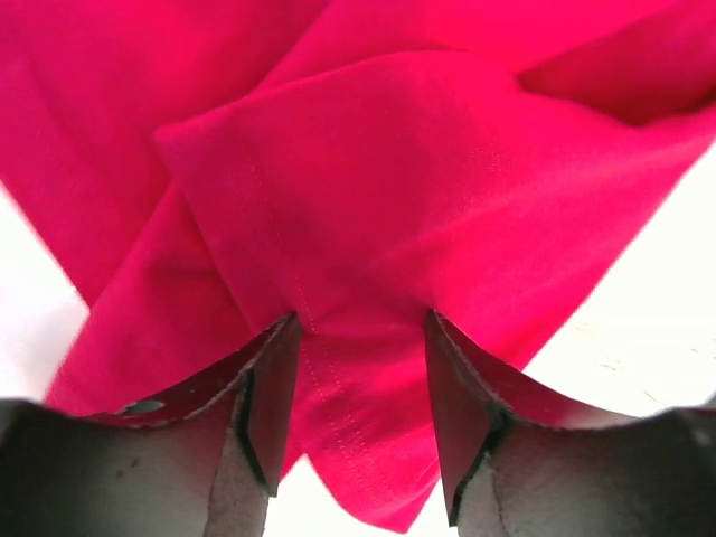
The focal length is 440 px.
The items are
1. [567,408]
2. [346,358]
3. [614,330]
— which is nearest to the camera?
[567,408]

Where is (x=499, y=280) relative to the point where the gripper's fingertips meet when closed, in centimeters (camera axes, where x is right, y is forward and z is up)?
(4.9, 0.4, 1.5)

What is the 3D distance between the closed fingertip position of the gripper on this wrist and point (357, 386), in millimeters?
21

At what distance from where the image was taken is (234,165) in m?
0.127

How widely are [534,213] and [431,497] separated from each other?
140 millimetres

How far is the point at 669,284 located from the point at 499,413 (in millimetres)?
217

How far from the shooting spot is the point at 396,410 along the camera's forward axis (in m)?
0.158

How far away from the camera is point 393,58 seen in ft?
0.415

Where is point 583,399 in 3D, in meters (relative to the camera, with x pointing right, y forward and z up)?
(0.115, 0.229, -0.068)

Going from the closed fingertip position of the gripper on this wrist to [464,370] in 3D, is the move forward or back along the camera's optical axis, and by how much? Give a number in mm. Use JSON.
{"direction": "back", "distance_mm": 56}

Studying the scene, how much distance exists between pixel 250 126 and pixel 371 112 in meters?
0.036

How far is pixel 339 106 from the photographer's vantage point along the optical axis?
0.128 m

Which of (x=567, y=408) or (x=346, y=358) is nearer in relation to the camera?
(x=567, y=408)

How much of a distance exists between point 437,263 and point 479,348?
4.1cm

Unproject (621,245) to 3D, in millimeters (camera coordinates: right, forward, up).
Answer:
(101, 171, 10)

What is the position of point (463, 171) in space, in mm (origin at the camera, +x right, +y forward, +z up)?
(31, 136, 31)

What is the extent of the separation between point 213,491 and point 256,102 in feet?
0.327

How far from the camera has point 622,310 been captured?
222 millimetres

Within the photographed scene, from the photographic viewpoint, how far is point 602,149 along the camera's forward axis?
0.147 metres

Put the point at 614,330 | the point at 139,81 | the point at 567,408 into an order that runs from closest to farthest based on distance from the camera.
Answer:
1. the point at 567,408
2. the point at 139,81
3. the point at 614,330

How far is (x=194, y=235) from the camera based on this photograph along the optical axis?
13.2 centimetres

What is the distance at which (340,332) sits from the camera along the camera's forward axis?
0.143 m

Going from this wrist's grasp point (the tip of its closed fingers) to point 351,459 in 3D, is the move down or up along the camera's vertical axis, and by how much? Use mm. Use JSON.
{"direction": "down", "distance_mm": 51}

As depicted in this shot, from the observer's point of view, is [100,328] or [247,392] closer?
[247,392]

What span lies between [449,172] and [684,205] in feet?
0.525

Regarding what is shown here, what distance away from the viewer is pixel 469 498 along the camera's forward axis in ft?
0.278

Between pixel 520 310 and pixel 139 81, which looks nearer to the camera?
pixel 139 81
